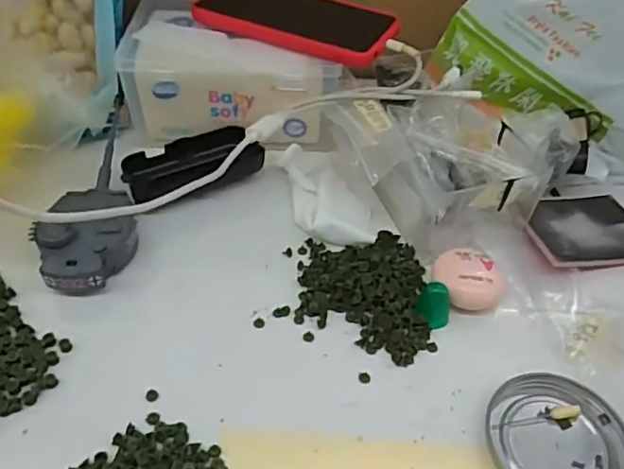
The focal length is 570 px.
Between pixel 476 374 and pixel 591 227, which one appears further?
pixel 591 227

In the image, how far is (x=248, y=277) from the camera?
1.316ft

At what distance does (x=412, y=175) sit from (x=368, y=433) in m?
0.175

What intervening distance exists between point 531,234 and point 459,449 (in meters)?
0.175

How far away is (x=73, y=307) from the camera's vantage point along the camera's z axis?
14.75 inches

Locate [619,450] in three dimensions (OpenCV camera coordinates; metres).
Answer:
(0.174, 0.122, 0.319)

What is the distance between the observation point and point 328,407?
1.105 ft

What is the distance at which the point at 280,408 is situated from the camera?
335 millimetres

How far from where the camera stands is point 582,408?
0.337 m

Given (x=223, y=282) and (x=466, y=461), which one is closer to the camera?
(x=466, y=461)

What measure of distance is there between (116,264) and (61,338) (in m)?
0.059

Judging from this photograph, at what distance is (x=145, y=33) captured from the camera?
1.550 feet

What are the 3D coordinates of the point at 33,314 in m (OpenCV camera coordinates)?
(-0.182, 0.052, 0.369)

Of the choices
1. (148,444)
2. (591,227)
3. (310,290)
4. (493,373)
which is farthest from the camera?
(591,227)

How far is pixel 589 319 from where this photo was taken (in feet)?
1.237

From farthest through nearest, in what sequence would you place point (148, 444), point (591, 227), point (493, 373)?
point (591, 227)
point (493, 373)
point (148, 444)

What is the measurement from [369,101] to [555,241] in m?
0.173

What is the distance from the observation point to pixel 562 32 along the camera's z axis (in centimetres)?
48.0

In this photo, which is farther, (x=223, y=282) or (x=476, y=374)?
(x=223, y=282)

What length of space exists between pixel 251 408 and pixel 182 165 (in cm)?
22.7

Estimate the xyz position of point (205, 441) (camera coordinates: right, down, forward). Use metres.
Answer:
(-0.060, 0.116, 0.317)

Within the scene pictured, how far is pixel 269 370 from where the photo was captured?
353 mm

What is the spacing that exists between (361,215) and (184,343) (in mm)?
169
